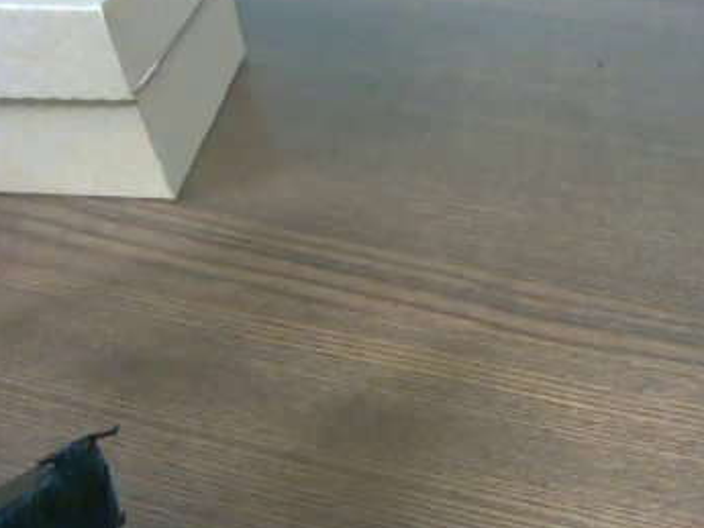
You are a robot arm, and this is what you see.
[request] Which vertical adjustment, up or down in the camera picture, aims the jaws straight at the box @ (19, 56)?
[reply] Up
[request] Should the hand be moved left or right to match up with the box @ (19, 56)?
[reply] Left
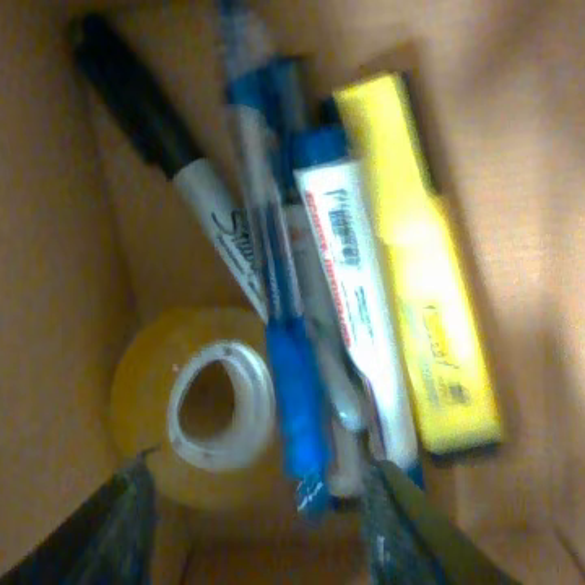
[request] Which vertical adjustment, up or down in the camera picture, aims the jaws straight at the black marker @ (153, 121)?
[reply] Up
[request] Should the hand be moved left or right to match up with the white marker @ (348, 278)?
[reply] Right
